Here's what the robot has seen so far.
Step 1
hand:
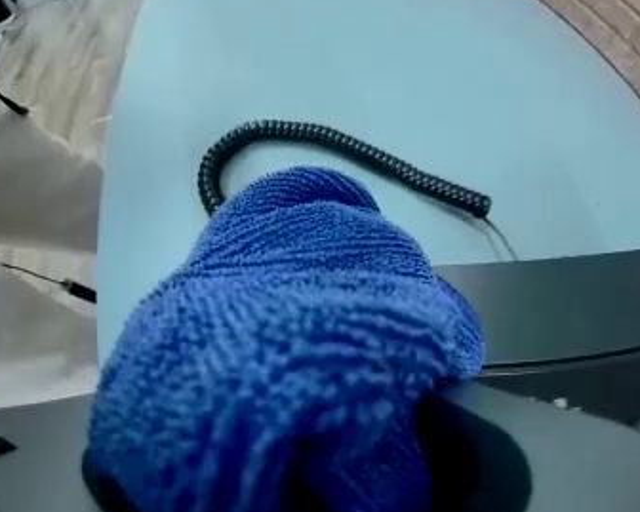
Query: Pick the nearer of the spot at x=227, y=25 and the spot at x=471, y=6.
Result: spot at x=227, y=25
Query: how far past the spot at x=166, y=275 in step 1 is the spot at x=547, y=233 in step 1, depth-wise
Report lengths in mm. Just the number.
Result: 38
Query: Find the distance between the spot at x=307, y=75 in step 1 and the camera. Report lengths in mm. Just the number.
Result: 210
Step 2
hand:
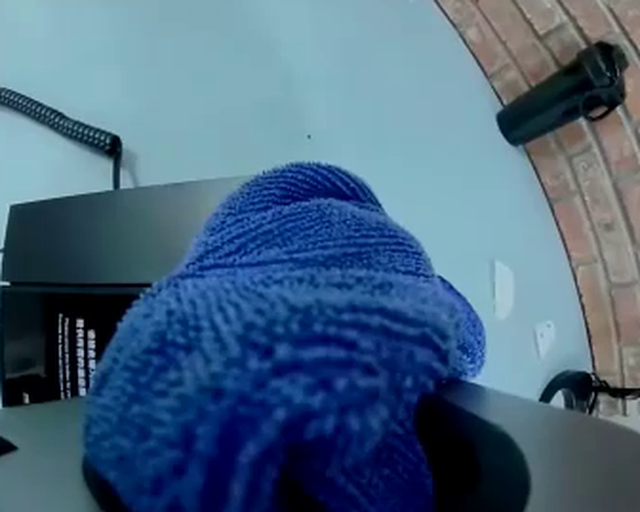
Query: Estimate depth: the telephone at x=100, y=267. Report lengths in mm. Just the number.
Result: 112
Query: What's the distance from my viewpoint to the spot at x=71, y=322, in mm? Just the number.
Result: 110
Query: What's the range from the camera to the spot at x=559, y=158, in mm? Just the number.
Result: 381
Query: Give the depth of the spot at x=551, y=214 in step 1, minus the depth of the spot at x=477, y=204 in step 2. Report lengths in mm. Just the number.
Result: -134
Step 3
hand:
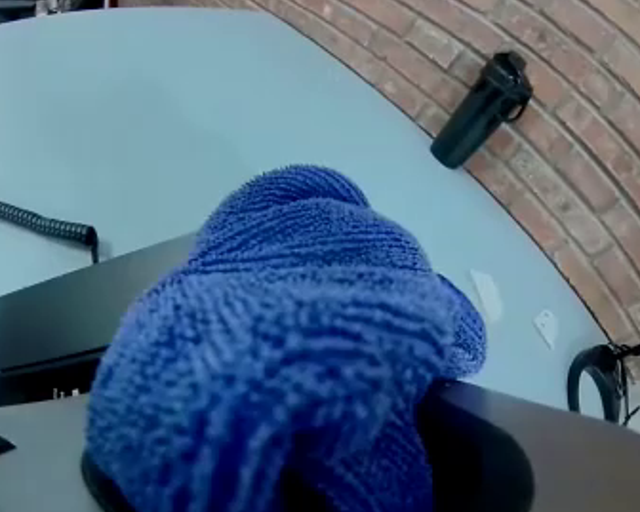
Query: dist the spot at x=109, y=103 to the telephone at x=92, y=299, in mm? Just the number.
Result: 268
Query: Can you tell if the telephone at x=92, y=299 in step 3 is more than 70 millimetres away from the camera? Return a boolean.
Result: true
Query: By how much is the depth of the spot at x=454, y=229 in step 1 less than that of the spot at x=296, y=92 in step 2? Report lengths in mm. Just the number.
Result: 65
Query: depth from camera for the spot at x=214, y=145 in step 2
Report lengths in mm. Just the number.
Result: 199
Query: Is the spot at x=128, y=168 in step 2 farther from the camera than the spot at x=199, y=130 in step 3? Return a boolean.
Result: false
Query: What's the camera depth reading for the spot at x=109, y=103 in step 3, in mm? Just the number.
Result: 255
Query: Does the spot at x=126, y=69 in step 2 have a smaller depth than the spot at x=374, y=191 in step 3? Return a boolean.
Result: true
